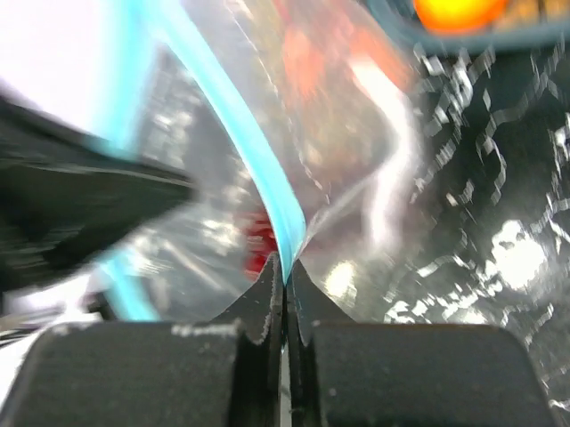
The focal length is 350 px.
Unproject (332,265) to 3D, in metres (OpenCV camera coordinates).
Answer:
(0.050, 0.055, 0.397)

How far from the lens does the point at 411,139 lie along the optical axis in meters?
0.35

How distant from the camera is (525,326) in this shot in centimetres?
30.4

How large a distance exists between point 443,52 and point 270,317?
35.1 cm

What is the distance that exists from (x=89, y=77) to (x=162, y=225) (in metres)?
0.25

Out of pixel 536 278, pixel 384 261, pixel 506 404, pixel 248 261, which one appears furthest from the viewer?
pixel 248 261

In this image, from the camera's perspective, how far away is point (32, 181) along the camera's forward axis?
0.13 meters

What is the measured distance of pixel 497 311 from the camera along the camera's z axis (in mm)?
315

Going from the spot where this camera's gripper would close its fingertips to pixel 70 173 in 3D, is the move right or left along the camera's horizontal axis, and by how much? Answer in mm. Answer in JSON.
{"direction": "left", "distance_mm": 85}

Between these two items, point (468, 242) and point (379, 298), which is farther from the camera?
point (379, 298)

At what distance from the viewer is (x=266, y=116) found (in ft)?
1.45

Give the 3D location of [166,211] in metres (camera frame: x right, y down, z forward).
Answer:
(-0.064, -0.003, 0.182)

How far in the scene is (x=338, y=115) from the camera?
0.39m

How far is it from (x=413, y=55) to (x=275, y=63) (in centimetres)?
16.8

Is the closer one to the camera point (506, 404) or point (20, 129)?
point (506, 404)

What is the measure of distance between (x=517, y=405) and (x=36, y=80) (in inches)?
24.56

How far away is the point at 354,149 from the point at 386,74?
3.32 inches

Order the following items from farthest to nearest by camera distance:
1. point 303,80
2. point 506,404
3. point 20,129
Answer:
point 303,80 > point 20,129 > point 506,404

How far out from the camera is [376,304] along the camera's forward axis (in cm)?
37.1

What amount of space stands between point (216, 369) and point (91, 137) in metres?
0.16

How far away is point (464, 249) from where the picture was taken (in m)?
0.33

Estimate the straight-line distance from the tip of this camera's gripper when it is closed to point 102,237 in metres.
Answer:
0.09

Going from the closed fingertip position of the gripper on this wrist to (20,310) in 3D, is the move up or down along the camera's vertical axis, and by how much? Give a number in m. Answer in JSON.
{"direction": "down", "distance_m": 0.019}

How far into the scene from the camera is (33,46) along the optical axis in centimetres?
46.3

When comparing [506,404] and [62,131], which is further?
[62,131]

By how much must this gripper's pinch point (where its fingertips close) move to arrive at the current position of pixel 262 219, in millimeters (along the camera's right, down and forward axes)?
(-32, -17, 297)

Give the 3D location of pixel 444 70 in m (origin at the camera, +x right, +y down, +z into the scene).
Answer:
(0.152, -0.143, 0.337)
